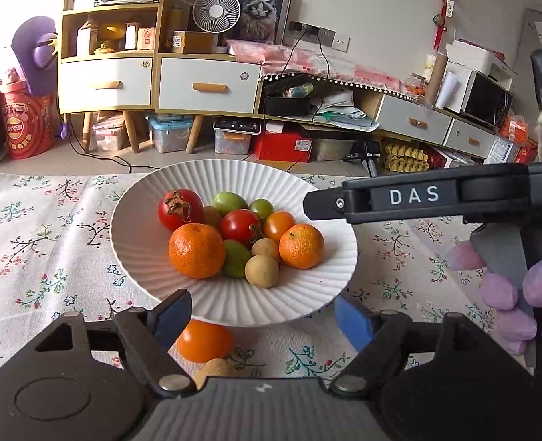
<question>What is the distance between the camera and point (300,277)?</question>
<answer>234 mm.</answer>
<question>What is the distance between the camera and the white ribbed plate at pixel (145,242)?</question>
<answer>224 mm.</answer>
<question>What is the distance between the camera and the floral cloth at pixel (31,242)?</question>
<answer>221 mm.</answer>
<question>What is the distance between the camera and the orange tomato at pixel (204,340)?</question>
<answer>173 mm.</answer>
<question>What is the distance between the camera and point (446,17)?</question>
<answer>1152 mm.</answer>
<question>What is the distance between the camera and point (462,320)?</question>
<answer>81 mm.</answer>
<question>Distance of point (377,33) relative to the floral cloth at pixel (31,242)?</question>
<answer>1579 mm.</answer>
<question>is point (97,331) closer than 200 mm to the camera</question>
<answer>Yes.</answer>
